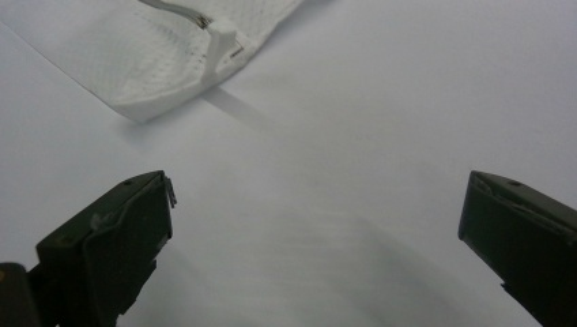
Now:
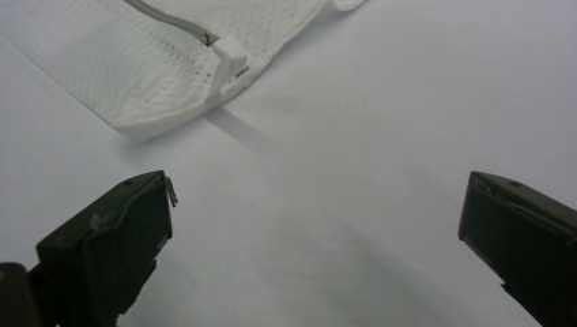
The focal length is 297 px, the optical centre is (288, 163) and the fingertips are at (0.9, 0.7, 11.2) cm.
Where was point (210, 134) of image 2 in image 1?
[208, 113]
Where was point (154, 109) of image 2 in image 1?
[152, 89]
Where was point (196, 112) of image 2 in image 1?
[193, 91]
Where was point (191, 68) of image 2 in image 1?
[187, 50]
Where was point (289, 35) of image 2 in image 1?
[282, 14]
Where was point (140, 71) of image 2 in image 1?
[139, 55]
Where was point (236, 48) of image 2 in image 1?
[230, 29]
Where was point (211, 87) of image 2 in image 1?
[206, 66]
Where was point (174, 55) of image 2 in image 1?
[172, 39]
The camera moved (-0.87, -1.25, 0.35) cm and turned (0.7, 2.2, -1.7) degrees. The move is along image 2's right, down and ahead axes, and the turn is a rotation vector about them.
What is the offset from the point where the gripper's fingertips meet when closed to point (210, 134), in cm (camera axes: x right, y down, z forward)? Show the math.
Same point in image 1: (208, 113)
Lens distortion: small
Corrected for the turn = (208, 113) rotated by (-0.7, -2.2, 1.7) degrees = (197, 114)
Disparity in y = 114 - 134 = -20 px
Pixels from centre = 114 - 163 = -49 px
Depth = (focal length * move down - pixels from centre * move ahead) / disparity = (297 * (-1.25) - (-49) * 0.35) / (-20) = (-371.25 - (-17.15)) / (-20) = -354.1 / (-20) = 17.7 cm
Right of the camera = (x - centre x) * depth / focal length = (210 - 288) * 17.7 / 297 = -4.6 cm
Down from the camera = (y - centre y) * depth / focal length = (134 - 163) * 17.7 / 297 = -1.7 cm
Offset = (right, down, depth) - fingertips = (-4.6, -1.7, 17.7) - (0.9, 0.7, 11.2) = (-5.5, -2.4, 6.5) cm
Would closing now pinch that exact spot? no
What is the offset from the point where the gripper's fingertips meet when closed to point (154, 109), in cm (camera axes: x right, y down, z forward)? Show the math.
Same point in image 1: (152, 89)
Lens distortion: small
Corrected for the turn = (152, 89) rotated by (-0.7, -2.2, 1.7) degrees = (141, 87)
Disparity in y = 87 - 109 = -22 px
Pixels from centre = 87 - 163 = -76 px
Depth = (focal length * move down - pixels from centre * move ahead) / disparity = (297 * (-1.25) - (-76) * 0.35) / (-22) = (-371.25 - (-26.6)) / (-22) = -344.65 / (-22) = 15.7 cm
Right of the camera = (x - centre x) * depth / focal length = (154 - 288) * 15.7 / 297 = -7.1 cm
Down from the camera = (y - centre y) * depth / focal length = (109 - 163) * 15.7 / 297 = -2.9 cm
Offset = (right, down, depth) - fingertips = (-7.1, -2.9, 15.7) - (0.9, 0.7, 11.2) = (-8.0, -3.6, 4.5) cm
Would closing now pinch that exact spot? no
